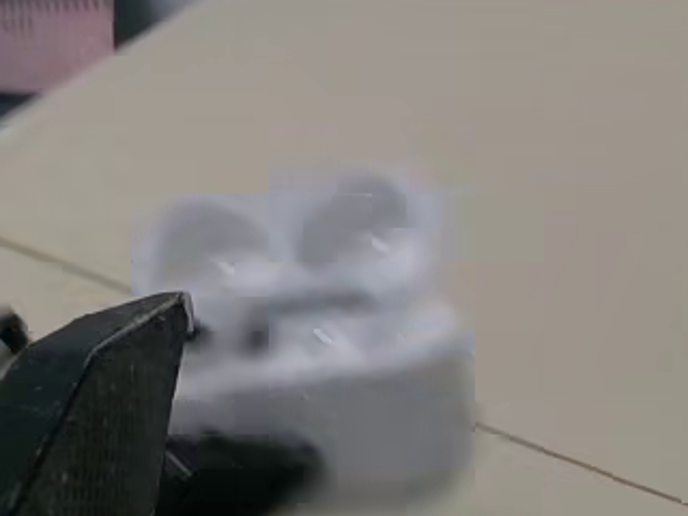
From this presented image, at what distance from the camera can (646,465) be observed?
281mm

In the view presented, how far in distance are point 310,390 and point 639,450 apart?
0.608ft

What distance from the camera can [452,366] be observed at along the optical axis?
0.142m

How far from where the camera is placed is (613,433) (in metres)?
0.295

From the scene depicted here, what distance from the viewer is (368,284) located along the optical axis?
14.3 cm

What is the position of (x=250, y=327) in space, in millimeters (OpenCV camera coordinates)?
(-16, 12, 146)

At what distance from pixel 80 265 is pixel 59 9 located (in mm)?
623

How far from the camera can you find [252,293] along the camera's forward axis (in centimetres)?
14.7

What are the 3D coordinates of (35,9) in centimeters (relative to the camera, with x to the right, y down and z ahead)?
(-37.1, -30.0, 102.1)

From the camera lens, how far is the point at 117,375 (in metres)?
0.084

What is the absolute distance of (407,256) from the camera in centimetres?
14.4

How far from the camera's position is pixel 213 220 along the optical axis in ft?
0.500

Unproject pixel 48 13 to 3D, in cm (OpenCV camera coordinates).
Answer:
(-35.2, -29.2, 101.1)

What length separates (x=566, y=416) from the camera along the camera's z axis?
30.6 centimetres
